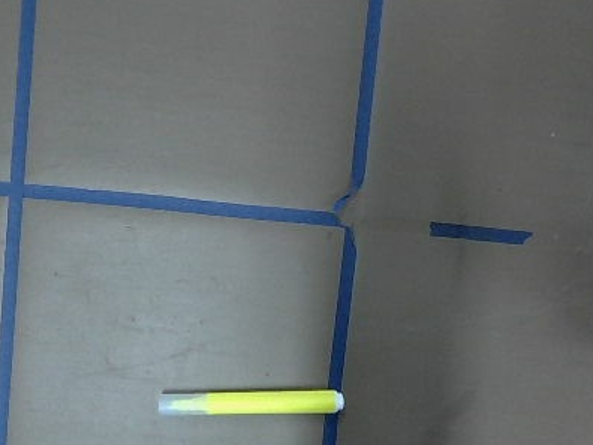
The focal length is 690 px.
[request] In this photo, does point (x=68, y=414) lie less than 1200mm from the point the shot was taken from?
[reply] yes
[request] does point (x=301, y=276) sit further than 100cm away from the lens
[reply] no
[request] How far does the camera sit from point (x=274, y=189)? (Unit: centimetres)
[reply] 49.4cm
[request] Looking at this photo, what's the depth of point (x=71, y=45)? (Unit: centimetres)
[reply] 48.4cm
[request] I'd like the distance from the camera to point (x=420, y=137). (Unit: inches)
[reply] 19.4in
